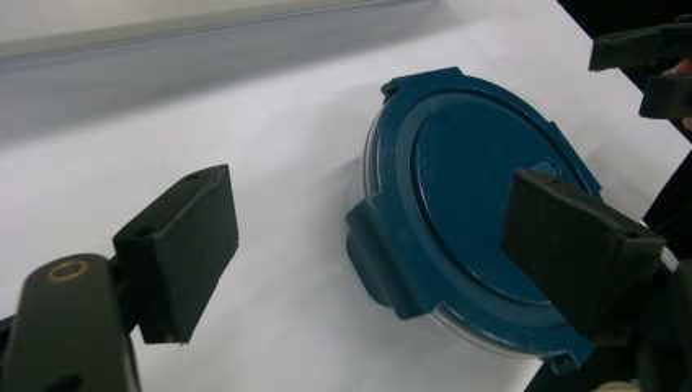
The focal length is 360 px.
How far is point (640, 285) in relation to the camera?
0.224 ft

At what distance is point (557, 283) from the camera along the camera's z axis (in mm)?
83

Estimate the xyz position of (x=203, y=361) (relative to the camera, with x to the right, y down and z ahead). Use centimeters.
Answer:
(-6.2, 7.2, 15.4)

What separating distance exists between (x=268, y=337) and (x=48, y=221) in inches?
4.31

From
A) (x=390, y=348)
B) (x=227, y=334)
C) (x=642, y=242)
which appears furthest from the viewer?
(x=390, y=348)

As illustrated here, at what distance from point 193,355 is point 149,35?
179 millimetres

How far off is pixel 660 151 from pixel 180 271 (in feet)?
1.773

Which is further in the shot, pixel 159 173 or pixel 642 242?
pixel 159 173

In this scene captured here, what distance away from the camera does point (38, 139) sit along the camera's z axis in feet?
0.542

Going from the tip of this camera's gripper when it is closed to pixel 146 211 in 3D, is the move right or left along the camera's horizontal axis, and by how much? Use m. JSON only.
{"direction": "left", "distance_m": 0.049}

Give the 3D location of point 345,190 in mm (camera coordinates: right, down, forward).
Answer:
(-1, -4, 220)

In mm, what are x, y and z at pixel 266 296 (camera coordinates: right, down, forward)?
(-39, 50, 175)

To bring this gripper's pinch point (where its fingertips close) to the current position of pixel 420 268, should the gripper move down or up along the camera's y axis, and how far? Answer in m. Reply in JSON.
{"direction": "down", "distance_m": 0.033}

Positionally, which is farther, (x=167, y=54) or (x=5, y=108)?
(x=167, y=54)

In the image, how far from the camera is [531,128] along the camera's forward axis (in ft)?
0.676

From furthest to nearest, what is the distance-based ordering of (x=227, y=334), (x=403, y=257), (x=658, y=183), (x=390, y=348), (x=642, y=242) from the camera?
(x=658, y=183) > (x=390, y=348) > (x=227, y=334) > (x=403, y=257) > (x=642, y=242)

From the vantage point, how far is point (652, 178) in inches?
15.18

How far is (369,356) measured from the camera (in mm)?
183

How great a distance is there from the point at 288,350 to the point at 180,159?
0.369 ft

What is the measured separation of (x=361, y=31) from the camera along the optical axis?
0.290 meters

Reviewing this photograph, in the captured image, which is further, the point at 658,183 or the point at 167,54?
the point at 658,183

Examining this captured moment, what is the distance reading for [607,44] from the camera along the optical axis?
0.253 metres

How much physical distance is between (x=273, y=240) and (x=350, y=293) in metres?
0.050

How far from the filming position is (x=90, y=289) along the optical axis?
63 millimetres

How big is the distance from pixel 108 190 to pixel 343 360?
0.462ft

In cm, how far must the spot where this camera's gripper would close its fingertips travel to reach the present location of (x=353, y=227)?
4.7

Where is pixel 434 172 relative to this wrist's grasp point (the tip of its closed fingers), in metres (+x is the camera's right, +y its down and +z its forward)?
(0.035, -0.006, 0.052)
